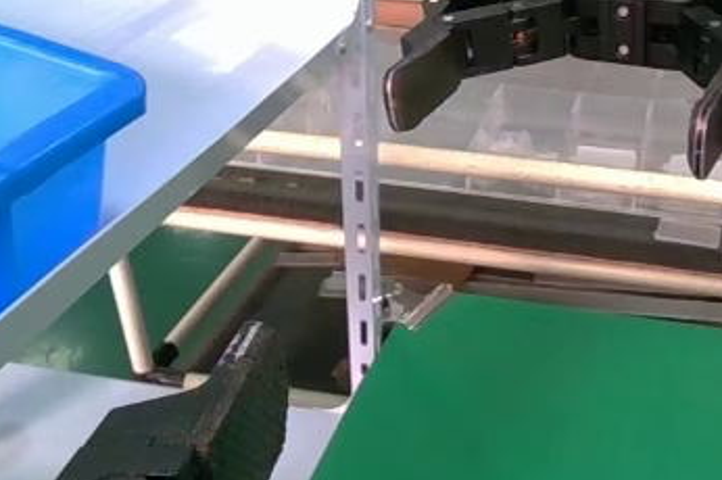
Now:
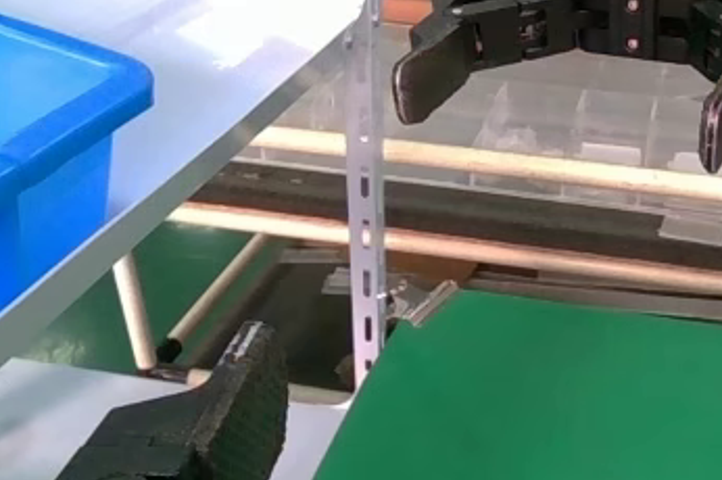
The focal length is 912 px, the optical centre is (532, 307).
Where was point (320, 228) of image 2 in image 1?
[316, 232]
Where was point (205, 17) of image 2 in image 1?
[199, 23]
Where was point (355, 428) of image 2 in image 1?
[351, 431]
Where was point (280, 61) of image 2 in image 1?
[275, 66]
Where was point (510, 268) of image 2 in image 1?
[506, 270]
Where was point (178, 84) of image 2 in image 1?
[171, 91]
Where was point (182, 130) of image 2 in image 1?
[177, 135]
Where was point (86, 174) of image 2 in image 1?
[80, 180]
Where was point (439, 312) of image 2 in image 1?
[435, 314]
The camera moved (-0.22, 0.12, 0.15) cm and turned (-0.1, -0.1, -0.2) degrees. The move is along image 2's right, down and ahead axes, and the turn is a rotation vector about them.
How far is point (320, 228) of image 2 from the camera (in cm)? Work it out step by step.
In image 1: (316, 232)
Lens distortion: small
With the camera's turn undone = (316, 232) rotated by (0.1, 0.1, 0.2) degrees = (318, 230)
Disparity in x = 318 - 320 = -2 px, too small to triangulate
Estimated depth: about 103.1 cm
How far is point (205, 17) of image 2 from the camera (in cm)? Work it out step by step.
In image 1: (199, 23)
Lens distortion: small
With the camera's turn undone = (199, 23) rotated by (0.1, 0.1, 0.2) degrees = (202, 20)
Disparity in x = 202 - 205 = -3 px, too small to triangulate
Estimated depth: about 66.7 cm
